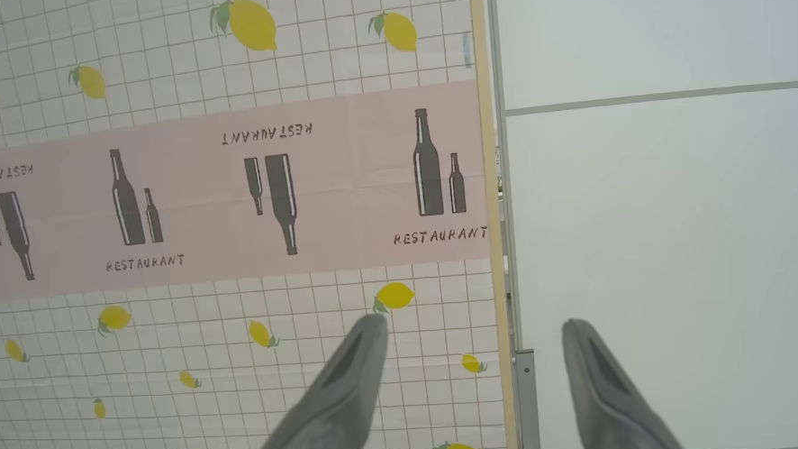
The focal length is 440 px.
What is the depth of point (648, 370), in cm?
100.7
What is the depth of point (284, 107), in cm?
79.4
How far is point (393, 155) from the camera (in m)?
0.795
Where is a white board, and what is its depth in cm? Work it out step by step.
Location: (780, 233)
Edges: (768, 92), (792, 446)
Apparent size = √((792 - 768)² + (446 - 92)²) = 355 px
True size ≈ 78.6 cm
Depth = focal length · true size / apparent size = 440 · 78.6 / 355 = 97.4 cm
